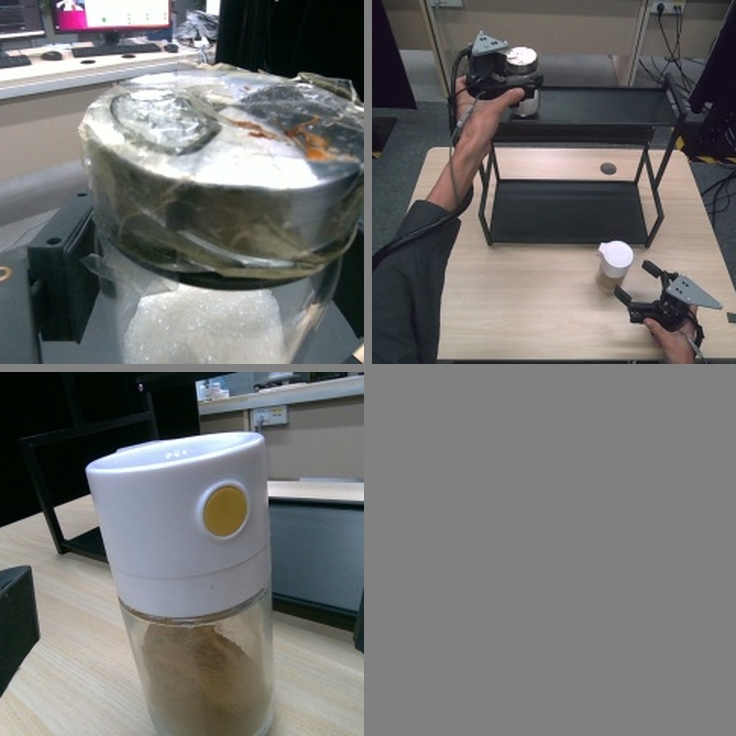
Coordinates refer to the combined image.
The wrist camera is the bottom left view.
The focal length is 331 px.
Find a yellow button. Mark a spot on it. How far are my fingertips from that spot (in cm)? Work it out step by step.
Where the fingertips would meet: pixel (189, 573), depth ≈ 11.2 cm
Yellow button: pixel (225, 510), depth ≈ 10.3 cm
Ahead = object depth - fingertip depth = 10.3 - 11.2 = -0.9 cm
Right of the fingertips ≈ 1.0 cm
Down from the fingertips ≈ -2.0 cm
Distance = sqrt(ahead^2 + right^2 + down^2) = sqrt((-0.9)^2 + 1.0^2 + (-2.0)^2) = 2.4 cm
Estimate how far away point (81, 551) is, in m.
0.412
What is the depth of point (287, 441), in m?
1.587
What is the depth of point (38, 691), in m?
0.217
